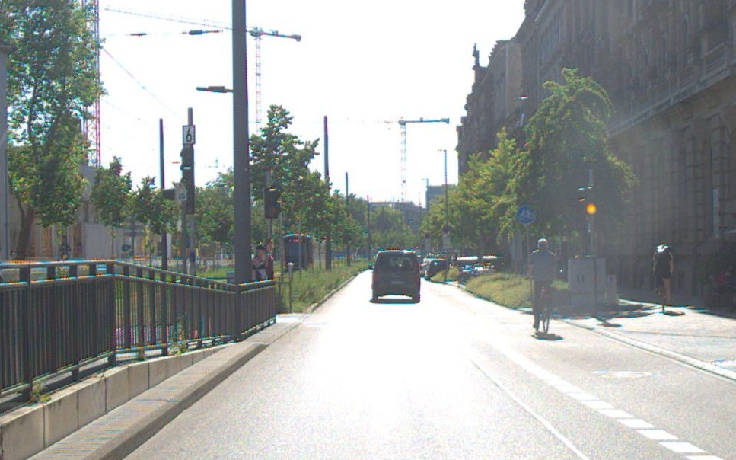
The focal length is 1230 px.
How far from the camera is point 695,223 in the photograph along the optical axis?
134 ft

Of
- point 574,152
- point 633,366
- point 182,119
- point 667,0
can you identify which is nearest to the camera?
point 633,366

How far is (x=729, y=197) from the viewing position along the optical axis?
1467 inches

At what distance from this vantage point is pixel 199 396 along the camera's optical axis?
12893mm

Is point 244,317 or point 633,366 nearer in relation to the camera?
point 633,366

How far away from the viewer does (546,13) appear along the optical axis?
79.0 meters

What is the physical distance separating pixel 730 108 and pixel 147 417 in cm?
2875

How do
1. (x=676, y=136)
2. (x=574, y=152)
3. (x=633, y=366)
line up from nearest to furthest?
1. (x=633, y=366)
2. (x=574, y=152)
3. (x=676, y=136)

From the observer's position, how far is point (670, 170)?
4425 cm

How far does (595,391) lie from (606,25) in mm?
46747

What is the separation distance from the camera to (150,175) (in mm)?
71427

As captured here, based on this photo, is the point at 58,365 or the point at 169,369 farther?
the point at 169,369

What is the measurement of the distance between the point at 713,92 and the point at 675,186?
23.1ft

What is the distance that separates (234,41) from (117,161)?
1496 inches

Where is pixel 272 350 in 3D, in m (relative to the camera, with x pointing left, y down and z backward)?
(1.51, 1.82, -19.55)

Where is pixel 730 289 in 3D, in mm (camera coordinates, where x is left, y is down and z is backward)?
(-9262, 1427, -31063)

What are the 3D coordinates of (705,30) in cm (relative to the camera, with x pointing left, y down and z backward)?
(-1037, -583, -3754)

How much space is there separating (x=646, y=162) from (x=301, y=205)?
14.0 metres

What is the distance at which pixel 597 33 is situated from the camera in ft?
192

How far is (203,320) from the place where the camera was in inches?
698

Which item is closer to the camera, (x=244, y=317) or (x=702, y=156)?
(x=244, y=317)

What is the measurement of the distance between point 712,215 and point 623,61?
600 inches

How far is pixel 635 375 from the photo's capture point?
1531 centimetres
